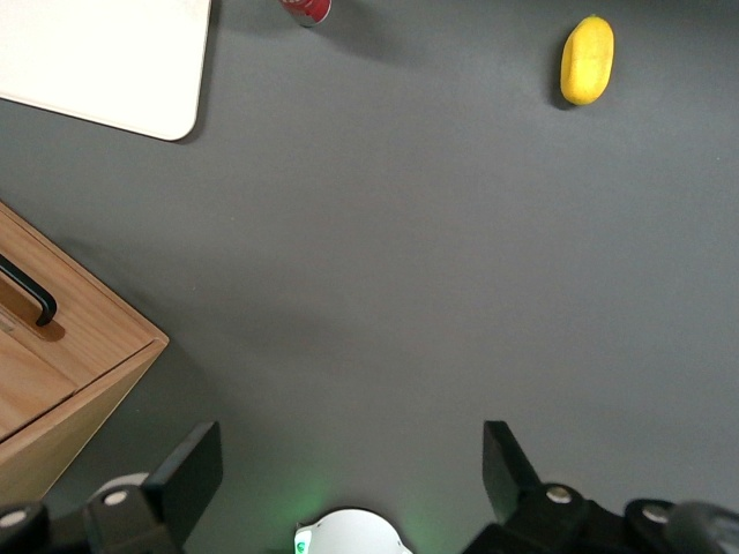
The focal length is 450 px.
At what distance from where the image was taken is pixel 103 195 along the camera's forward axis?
1.850 feet

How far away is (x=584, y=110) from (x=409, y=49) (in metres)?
0.214

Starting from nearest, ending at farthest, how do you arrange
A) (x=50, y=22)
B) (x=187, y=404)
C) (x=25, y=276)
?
1. (x=25, y=276)
2. (x=50, y=22)
3. (x=187, y=404)

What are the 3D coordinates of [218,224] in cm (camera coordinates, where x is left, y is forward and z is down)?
(19.9, 56.6, -6.8)

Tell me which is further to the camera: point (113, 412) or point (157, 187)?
point (113, 412)

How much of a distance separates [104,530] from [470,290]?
518 millimetres

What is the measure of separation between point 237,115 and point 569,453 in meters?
0.631

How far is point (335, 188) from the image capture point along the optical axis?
0.547m

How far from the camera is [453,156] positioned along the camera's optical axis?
530 mm

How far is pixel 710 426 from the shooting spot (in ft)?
1.980

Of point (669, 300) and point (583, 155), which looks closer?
point (583, 155)

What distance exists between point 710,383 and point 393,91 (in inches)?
22.10

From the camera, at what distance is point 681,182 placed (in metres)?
0.523

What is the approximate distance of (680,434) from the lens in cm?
60.9

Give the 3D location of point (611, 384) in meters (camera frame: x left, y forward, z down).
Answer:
(-0.319, 0.595, 0.145)

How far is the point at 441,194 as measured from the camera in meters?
0.542

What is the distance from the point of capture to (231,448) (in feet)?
2.131
